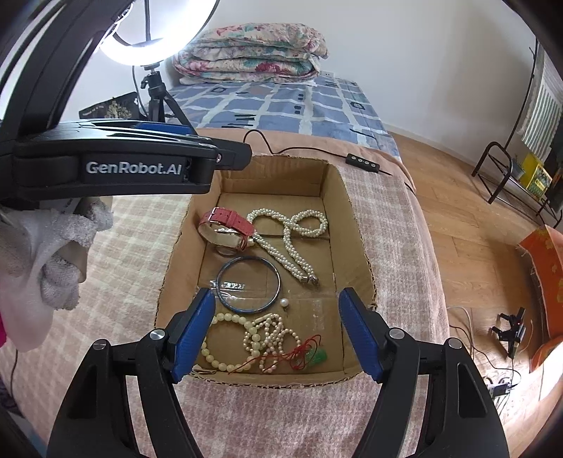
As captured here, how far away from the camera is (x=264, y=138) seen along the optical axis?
41.8cm

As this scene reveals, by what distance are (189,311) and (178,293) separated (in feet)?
0.33

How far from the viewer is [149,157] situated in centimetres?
6.5

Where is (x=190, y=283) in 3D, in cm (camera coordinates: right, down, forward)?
(-8.8, 5.0, 20.4)

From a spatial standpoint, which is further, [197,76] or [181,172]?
[197,76]

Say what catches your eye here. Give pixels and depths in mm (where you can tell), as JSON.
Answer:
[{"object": "dark blue bangle", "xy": [248, 284]}, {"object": "long pearl necklace", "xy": [291, 243]}, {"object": "black tripod", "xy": [155, 94], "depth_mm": 264}, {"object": "red-strapped watch", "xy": [229, 225], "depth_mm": 208}, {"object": "shallow cardboard box", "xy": [355, 225], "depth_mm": 206}, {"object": "cream bead bracelet", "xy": [220, 348]}]

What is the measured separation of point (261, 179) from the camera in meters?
0.30

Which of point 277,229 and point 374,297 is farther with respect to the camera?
point 277,229

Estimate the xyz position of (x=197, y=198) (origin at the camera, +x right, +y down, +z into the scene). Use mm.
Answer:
(-90, -40, 233)

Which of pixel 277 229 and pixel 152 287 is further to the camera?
pixel 277 229

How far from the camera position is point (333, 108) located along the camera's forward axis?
2.105 feet

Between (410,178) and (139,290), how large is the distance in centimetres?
52.9

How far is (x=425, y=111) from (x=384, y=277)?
1.57 m

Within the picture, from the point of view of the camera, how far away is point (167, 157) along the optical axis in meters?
0.07

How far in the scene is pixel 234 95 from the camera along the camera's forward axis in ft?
2.23

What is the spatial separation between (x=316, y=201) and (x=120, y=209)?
316mm

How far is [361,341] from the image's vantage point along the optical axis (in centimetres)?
7.7

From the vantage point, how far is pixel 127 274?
22.3 centimetres
